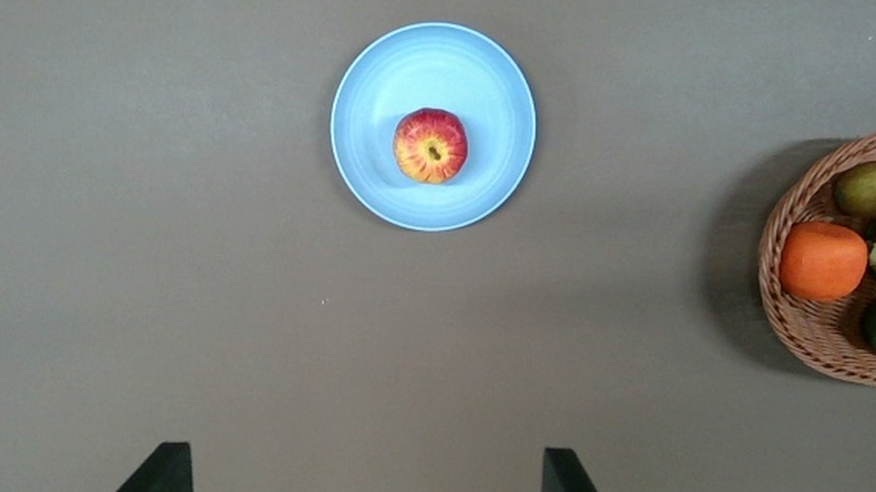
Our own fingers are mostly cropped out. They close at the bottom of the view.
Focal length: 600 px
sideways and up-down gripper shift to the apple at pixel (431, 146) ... right by 1.3 in / up by 5.1 in
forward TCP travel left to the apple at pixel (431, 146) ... 15.3 in
